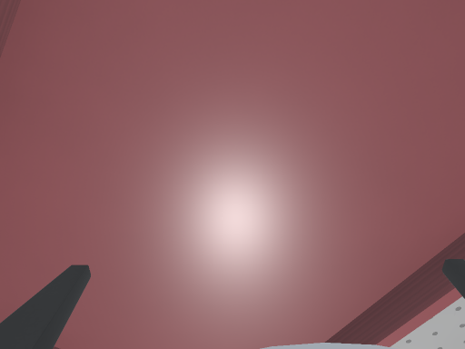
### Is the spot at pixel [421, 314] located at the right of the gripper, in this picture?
Yes

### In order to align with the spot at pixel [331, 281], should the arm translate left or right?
Right

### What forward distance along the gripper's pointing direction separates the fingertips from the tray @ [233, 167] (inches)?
About 1.6 inches

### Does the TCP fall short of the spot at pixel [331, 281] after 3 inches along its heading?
No

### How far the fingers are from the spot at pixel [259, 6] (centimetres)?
About 8.2 centimetres

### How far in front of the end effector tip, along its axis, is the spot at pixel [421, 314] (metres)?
About 0.025 metres

